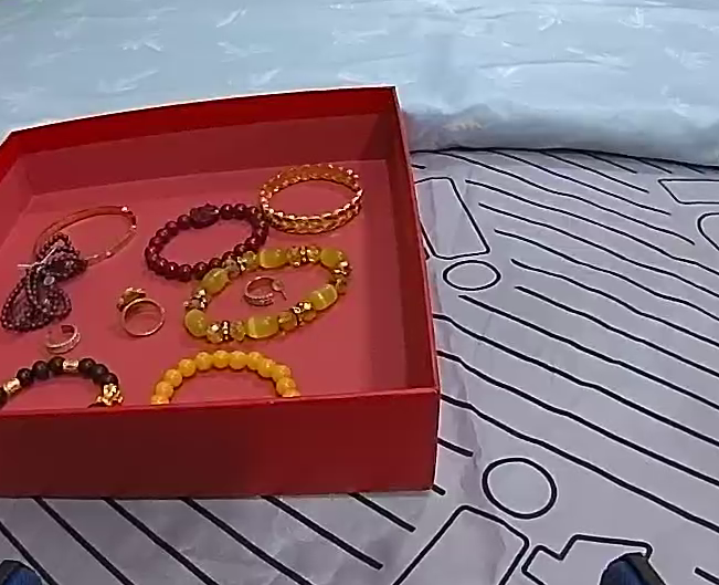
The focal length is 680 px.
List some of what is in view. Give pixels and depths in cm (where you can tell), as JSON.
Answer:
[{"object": "orange bead bracelet", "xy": [222, 373]}, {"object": "shallow red box", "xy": [143, 448], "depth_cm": 20.6}, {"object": "yellow stone bracelet", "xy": [270, 295]}, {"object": "folded light-blue quilt", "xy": [485, 11], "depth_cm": 54.1}, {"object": "dark red bead bracelet", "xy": [209, 240]}, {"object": "gold bangle", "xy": [310, 196]}]

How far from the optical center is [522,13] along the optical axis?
1.757 ft

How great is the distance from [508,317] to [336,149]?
0.535ft

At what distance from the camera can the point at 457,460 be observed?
0.771 ft

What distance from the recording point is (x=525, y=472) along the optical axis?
22.9 cm

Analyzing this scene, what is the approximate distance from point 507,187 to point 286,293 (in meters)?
0.14

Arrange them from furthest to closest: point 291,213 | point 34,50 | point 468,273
point 34,50 > point 291,213 > point 468,273

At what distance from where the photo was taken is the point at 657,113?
391 millimetres

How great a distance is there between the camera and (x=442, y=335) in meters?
0.28

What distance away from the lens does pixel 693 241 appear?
0.33 metres

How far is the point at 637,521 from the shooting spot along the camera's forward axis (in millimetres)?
210

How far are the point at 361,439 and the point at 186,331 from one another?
0.406 feet

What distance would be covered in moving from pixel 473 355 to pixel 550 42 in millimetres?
317

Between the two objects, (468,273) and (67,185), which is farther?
(67,185)

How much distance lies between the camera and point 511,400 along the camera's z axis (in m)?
0.26

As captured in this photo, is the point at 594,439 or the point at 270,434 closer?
the point at 270,434

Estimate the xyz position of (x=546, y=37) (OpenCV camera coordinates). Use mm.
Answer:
(144, -200, 492)

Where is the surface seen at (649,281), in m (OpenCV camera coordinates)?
(0.139, -0.008, 0.308)
